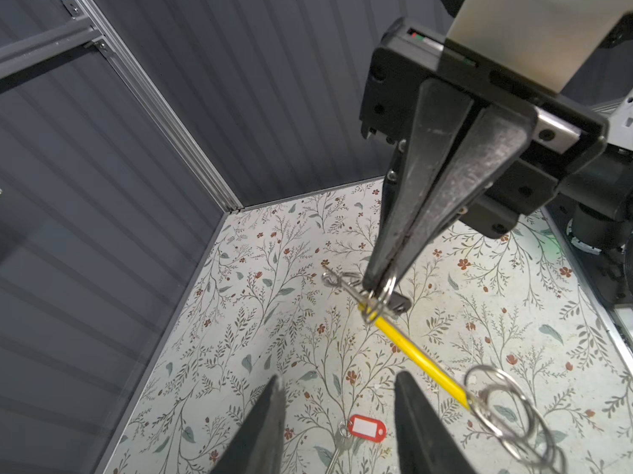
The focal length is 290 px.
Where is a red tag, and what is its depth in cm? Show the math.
Pixel: (365, 429)
Opposite edges: (348, 422), (386, 434)
Size in the image = √((386 − 348)² + (434 − 422)²) = 40 px
Actual size ≈ 4.8 cm
Distance = focal length × actual size / size in the image = 290 × 4.8 / 40 = 34.8 cm
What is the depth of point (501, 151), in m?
0.107
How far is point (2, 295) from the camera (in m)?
0.396
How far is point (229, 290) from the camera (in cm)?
60.2
